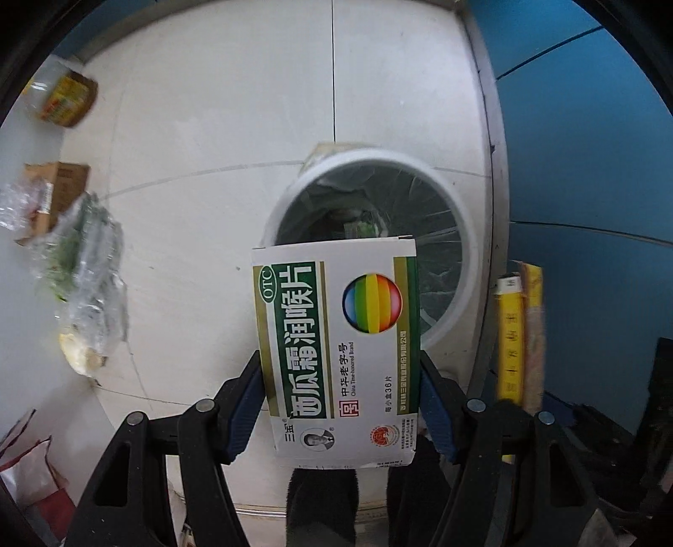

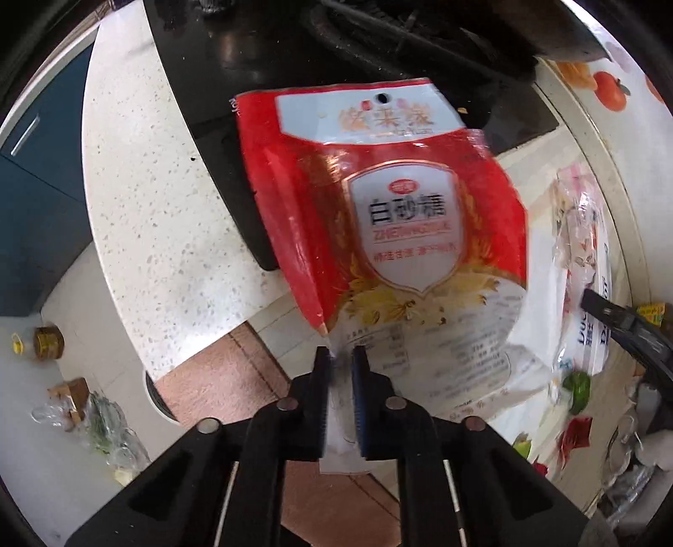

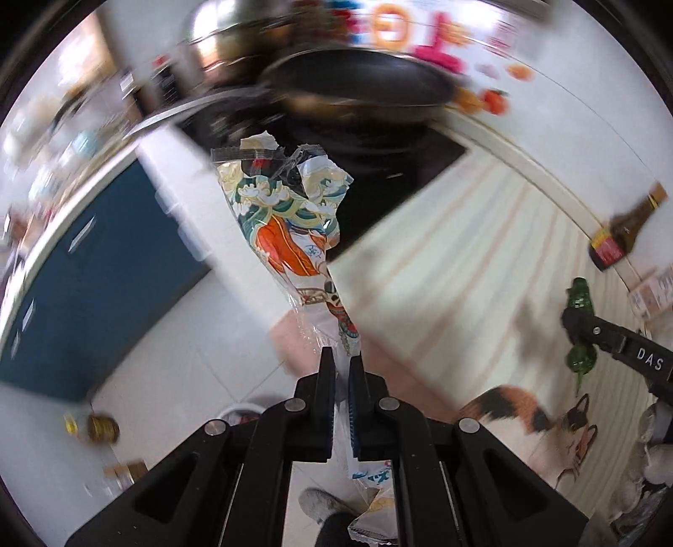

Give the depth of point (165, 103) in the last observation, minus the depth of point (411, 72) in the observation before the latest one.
371 millimeters.
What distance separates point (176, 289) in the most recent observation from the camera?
1118 millimeters.
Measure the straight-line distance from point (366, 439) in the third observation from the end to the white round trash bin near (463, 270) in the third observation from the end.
272 millimeters.
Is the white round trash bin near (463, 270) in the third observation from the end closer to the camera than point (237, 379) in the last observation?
Yes.
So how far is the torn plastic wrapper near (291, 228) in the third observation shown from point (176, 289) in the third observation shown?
1266 millimeters.
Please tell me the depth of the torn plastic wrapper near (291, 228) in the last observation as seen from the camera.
131 millimeters.
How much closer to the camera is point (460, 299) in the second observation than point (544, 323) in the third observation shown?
148 millimeters.
